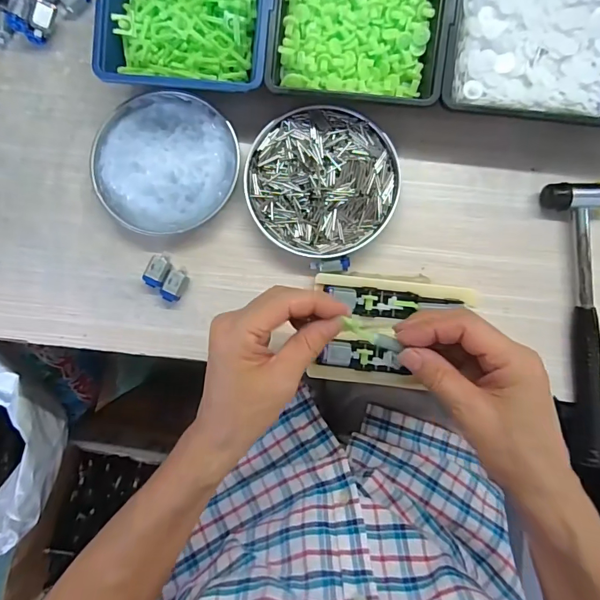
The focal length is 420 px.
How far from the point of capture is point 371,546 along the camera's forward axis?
36.4cm

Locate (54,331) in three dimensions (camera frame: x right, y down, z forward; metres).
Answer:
(-0.227, 0.028, 0.380)

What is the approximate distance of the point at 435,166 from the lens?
38.2cm

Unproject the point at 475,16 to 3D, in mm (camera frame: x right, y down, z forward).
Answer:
(143, -231, 325)

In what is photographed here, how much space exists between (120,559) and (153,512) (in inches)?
1.48

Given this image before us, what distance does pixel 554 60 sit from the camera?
334mm

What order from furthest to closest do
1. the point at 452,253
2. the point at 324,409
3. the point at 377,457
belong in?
the point at 324,409
the point at 377,457
the point at 452,253

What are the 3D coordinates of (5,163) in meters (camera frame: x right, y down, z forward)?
(-0.285, -0.133, 0.378)

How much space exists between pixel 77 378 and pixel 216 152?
0.480 metres

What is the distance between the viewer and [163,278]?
368 mm

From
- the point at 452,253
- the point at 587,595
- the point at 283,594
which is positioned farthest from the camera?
the point at 452,253

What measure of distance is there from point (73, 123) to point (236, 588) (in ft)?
1.370

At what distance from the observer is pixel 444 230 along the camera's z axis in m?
0.384

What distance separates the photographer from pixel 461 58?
1.087 ft

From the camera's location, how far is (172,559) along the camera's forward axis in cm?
31.4

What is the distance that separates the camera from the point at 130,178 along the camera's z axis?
0.361 metres

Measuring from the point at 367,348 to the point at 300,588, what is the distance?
187mm

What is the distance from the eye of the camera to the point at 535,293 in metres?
0.383

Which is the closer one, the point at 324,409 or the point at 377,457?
the point at 377,457

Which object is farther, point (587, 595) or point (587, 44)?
point (587, 44)

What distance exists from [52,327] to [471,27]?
44.8 centimetres

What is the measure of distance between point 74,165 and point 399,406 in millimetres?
409

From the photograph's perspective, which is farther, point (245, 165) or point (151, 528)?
point (245, 165)
